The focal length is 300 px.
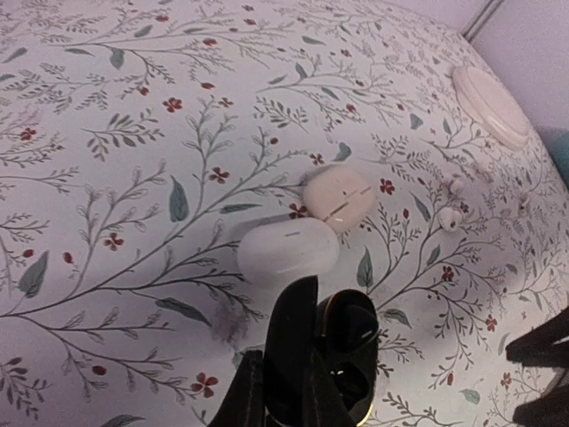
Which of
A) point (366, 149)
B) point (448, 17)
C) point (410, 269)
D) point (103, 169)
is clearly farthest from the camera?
point (448, 17)

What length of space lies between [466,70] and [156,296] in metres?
0.539

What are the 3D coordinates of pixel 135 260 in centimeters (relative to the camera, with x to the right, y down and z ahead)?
(-9.0, 3.1, 17.1)

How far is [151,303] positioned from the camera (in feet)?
0.532

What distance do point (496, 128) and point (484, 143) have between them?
4.8cm

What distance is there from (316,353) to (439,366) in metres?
0.177

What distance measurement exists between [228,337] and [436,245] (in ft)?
0.632

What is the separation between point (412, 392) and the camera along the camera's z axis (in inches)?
7.06

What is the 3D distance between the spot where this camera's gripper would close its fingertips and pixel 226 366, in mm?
83

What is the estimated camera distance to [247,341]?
0.555 ft

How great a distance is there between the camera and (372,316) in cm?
10.2

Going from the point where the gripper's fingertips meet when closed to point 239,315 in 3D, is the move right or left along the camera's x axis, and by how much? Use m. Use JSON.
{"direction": "left", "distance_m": 0.026}

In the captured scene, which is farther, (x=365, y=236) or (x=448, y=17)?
(x=448, y=17)

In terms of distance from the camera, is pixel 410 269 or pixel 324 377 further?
pixel 410 269

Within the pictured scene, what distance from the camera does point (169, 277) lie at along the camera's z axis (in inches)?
6.80

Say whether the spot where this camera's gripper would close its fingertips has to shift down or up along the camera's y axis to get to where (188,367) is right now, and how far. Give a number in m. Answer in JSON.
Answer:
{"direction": "down", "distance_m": 0.039}

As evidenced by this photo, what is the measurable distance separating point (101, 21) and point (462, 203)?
450 millimetres

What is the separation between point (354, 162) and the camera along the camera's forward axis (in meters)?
0.259

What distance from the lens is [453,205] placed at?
279 millimetres

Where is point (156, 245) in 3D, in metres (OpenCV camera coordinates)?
(-0.079, 0.022, 0.179)

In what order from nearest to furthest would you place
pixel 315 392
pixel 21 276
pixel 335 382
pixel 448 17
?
pixel 315 392, pixel 335 382, pixel 21 276, pixel 448 17

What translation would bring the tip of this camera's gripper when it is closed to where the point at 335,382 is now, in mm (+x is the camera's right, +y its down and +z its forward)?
(18, 8, -2)

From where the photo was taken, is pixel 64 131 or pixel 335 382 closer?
pixel 335 382

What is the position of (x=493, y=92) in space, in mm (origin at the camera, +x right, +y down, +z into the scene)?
(368, -204, 412)

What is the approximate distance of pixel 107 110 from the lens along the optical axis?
21.1 cm

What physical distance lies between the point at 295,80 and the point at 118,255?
0.756 ft

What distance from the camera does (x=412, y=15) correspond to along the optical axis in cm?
53.3
